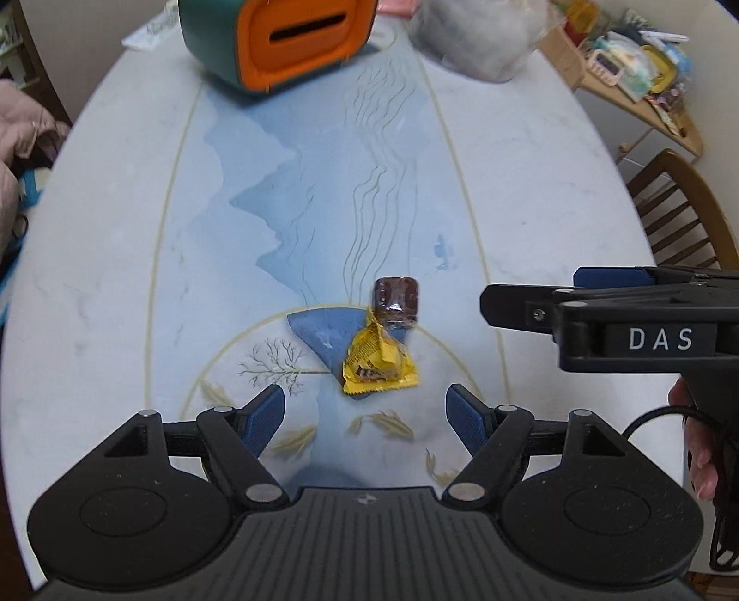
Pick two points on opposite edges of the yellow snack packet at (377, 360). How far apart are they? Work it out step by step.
True span ≈ 5.7 cm
Edges: (373, 314), (381, 390)
Span in pixels = sqrt((381 - 373)^2 + (390 - 314)^2) = 76 px
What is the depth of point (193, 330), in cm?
24.2
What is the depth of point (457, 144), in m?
0.351
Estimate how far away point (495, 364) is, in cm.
27.7
